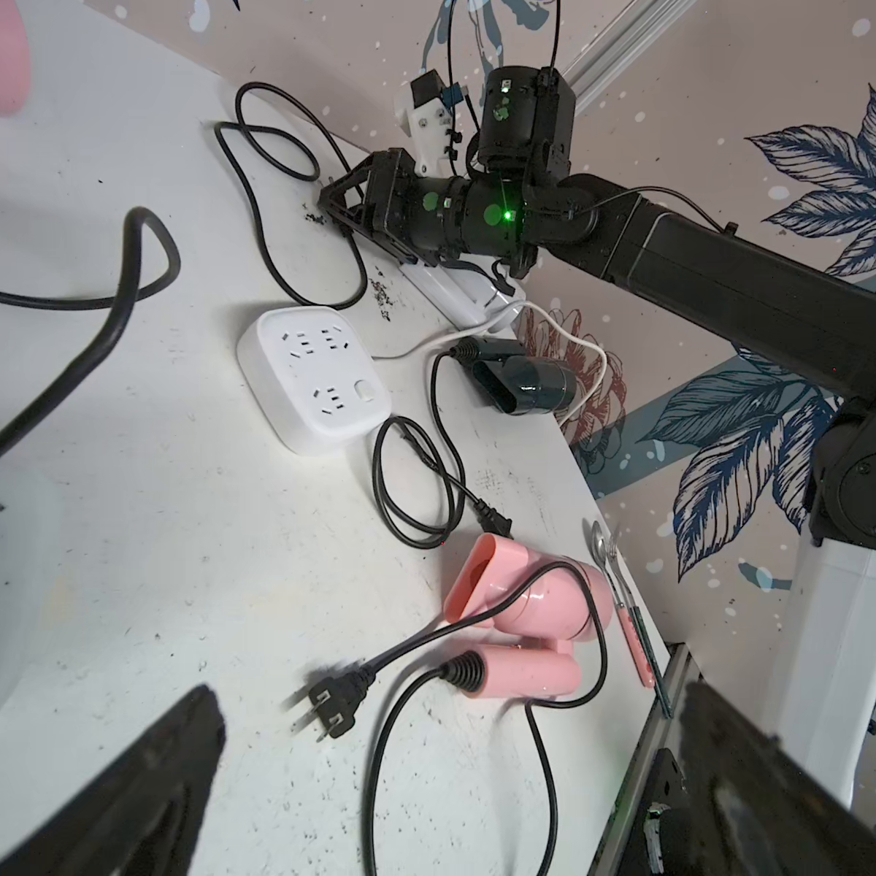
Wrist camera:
- How far are the gripper fingertips from the loose plug at [330, 704]? Tell me briefly.
- Around 20.0 centimetres, I'd say.
- How far are the gripper fingertips from the white power strip at [314, 376]? Tell me briefly.
- Around 27.2 centimetres, I'd say.
